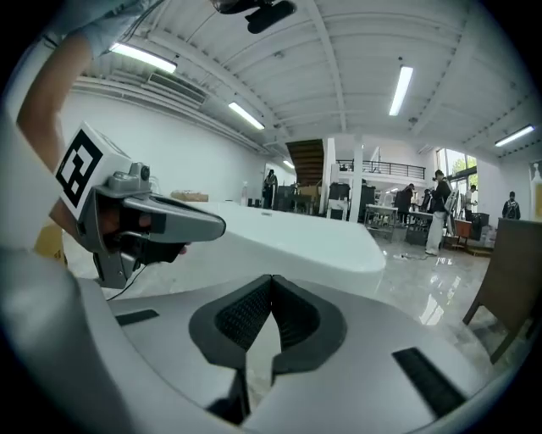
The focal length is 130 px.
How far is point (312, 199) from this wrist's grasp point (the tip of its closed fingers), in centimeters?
333.3

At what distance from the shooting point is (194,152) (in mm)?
2894

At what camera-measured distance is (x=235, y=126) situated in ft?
11.529

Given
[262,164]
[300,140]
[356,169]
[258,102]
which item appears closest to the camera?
[258,102]

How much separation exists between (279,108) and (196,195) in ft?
9.075

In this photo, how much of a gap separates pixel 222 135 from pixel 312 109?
2.660 meters

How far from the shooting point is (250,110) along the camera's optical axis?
106.95 inches

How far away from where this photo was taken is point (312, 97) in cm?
207.4

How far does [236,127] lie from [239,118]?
55.3cm

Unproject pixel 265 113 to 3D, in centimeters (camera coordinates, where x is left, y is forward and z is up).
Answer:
(19.2, 265.3, 240.6)

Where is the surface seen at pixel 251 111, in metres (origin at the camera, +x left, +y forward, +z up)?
(0.571, 2.756, 2.578)

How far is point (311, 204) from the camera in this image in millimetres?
3207

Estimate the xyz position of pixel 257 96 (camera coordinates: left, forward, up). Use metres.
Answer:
(0.354, 2.192, 2.506)

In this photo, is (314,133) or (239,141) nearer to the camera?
(314,133)

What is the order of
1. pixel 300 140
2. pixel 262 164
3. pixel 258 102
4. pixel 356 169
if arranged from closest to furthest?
pixel 258 102
pixel 356 169
pixel 300 140
pixel 262 164

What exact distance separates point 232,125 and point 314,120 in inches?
95.92

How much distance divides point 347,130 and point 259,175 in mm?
3562

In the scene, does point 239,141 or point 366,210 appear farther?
point 239,141

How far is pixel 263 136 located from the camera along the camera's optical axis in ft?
13.342

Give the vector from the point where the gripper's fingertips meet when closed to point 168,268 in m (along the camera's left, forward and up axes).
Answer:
(0.862, 0.724, -0.410)

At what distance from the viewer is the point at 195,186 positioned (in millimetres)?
3113

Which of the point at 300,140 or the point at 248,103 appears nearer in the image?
the point at 248,103

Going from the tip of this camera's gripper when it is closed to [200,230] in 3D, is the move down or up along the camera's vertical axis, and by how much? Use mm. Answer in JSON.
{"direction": "up", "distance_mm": 35}

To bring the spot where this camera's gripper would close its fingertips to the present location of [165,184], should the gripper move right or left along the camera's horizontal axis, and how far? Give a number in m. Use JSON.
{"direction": "left", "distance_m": 2.546}

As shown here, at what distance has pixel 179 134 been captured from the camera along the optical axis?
95.99 inches

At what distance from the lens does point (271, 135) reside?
3.911 metres

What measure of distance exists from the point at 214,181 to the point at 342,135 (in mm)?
3879
